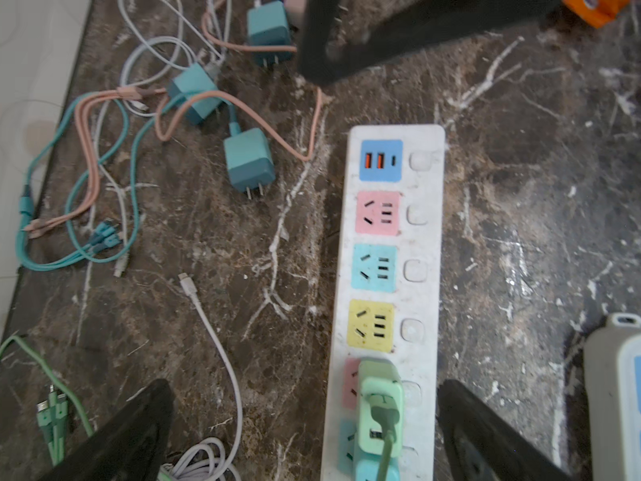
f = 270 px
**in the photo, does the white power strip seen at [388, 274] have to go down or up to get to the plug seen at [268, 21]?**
up

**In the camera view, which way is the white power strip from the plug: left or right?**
right

